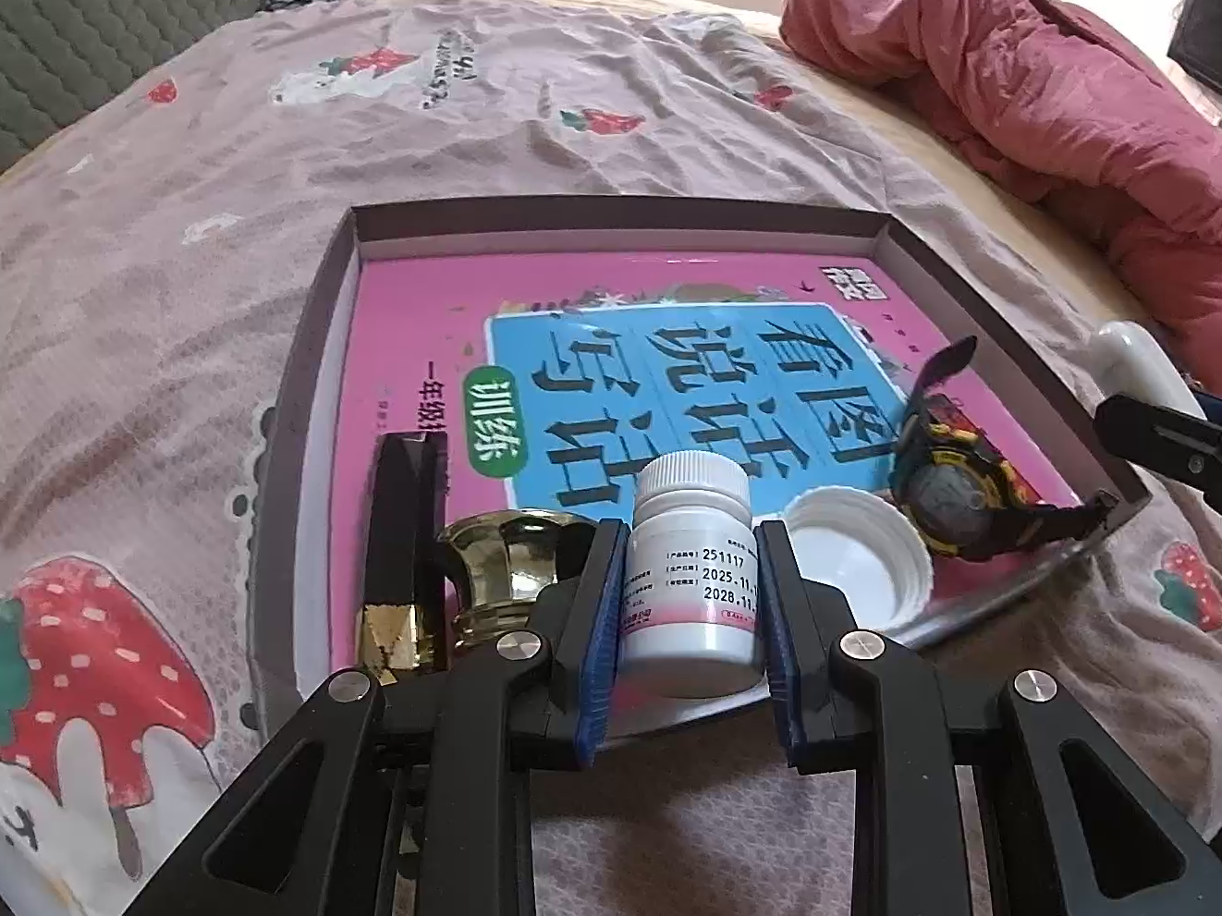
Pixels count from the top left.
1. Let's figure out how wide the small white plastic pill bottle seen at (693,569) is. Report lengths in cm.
The estimated width of the small white plastic pill bottle seen at (693,569) is 2.4 centimeters.
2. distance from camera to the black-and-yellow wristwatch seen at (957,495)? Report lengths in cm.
The black-and-yellow wristwatch seen at (957,495) is at a depth of 16.3 centimeters.
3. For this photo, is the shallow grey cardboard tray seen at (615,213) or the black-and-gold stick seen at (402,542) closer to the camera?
Between the black-and-gold stick seen at (402,542) and the shallow grey cardboard tray seen at (615,213), the nearer to the camera turns out to be the black-and-gold stick.
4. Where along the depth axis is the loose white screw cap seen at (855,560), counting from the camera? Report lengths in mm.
The loose white screw cap seen at (855,560) lies at roughly 166 millimeters from the camera.
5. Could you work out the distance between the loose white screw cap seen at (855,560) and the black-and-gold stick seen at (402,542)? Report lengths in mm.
The 3D distance between the loose white screw cap seen at (855,560) and the black-and-gold stick seen at (402,542) comes to 129 millimeters.
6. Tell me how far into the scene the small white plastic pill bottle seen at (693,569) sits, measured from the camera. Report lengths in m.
The distance from the camera to the small white plastic pill bottle seen at (693,569) is 0.099 meters.
